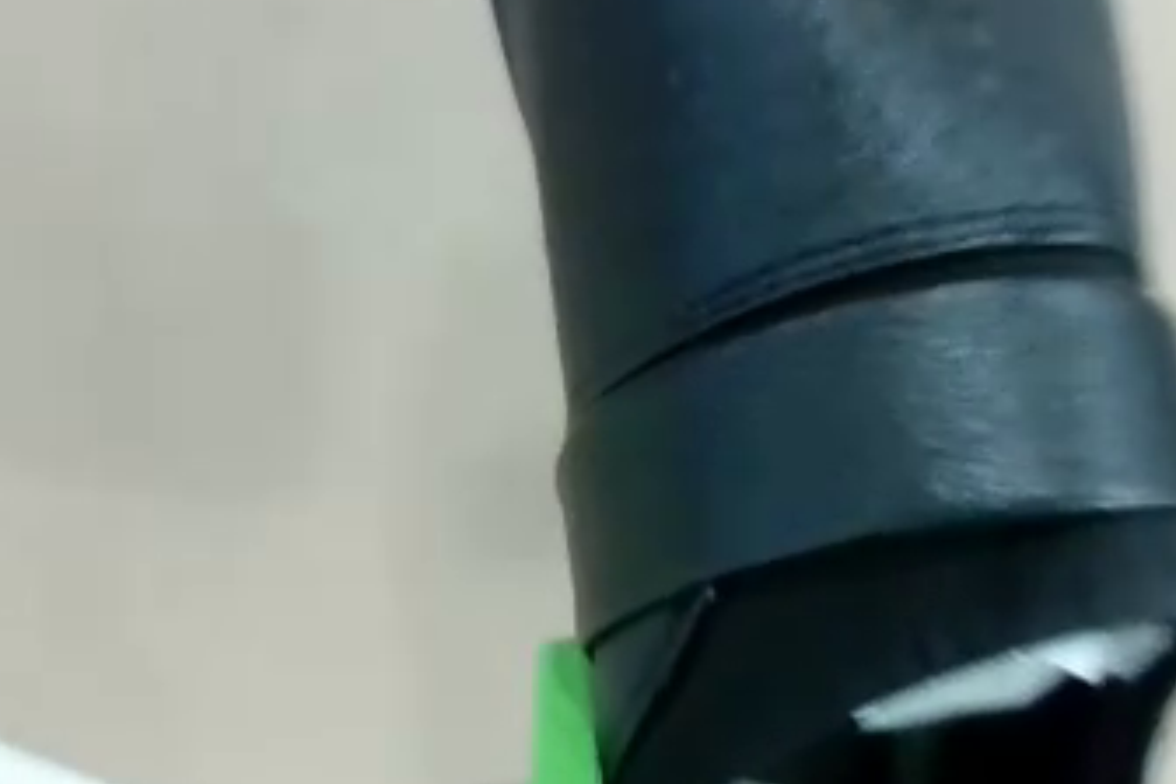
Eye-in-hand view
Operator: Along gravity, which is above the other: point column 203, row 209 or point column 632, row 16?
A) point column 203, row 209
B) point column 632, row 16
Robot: B) point column 632, row 16
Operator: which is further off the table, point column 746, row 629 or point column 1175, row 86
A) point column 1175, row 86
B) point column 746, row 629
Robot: B) point column 746, row 629
